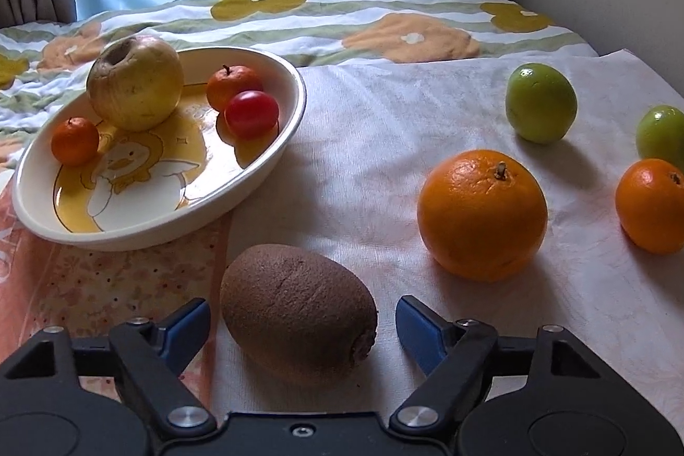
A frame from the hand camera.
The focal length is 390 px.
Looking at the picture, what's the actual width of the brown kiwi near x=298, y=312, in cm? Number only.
6.2
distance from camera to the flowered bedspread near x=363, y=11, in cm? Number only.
86.2
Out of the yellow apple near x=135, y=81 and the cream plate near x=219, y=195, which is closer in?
cream plate
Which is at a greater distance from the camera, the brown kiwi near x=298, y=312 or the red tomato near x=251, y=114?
red tomato
